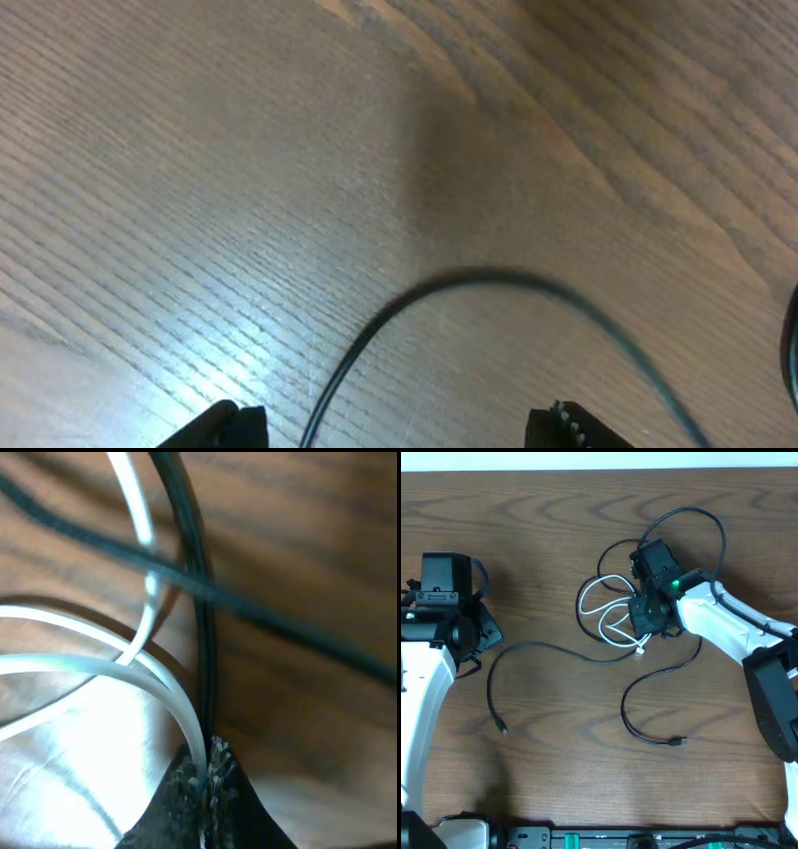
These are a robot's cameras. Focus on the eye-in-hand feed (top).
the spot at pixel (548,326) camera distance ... 0.232 metres.
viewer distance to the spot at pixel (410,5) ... 0.225 metres.
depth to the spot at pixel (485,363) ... 0.231 metres.
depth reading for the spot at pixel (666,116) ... 0.232 metres.
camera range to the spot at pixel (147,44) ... 0.219 metres.
